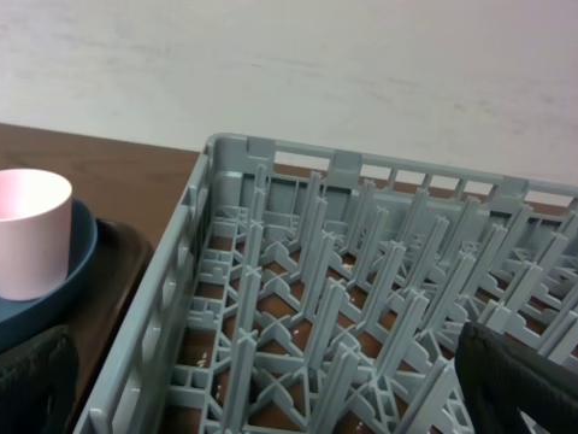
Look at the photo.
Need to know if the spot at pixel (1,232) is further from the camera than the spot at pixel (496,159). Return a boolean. false
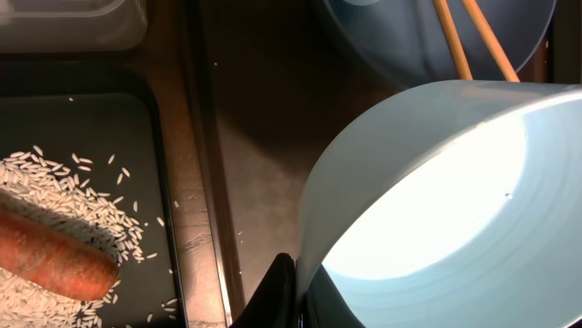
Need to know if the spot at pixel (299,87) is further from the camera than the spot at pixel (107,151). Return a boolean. true
